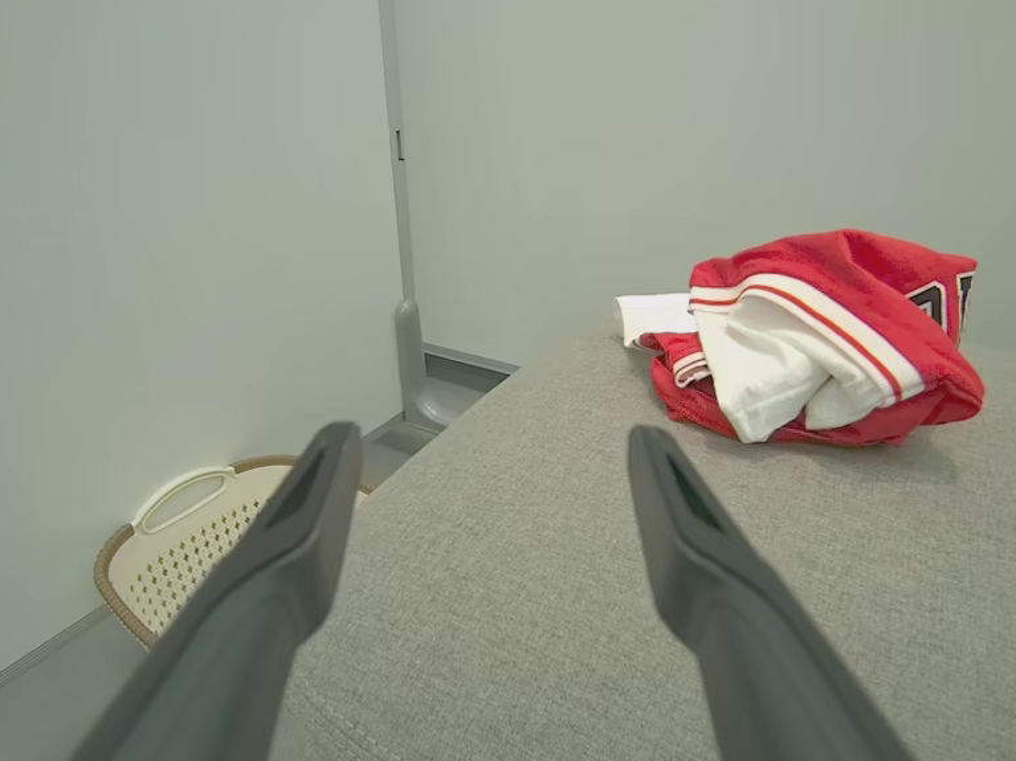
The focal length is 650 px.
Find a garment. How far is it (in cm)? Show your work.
Position in the image: (829, 310)
Edge pixels: (804, 235), (817, 440)
Apparent size = √((817 - 804)² + (440 - 235)²) = 205 px
Actual size ≈ 11.3 cm
Depth = focal length · actual size / apparent size = 650 · 11.3 / 205 = 35.8 cm
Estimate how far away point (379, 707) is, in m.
0.249
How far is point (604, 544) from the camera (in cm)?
29.9
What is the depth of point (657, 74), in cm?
78.2
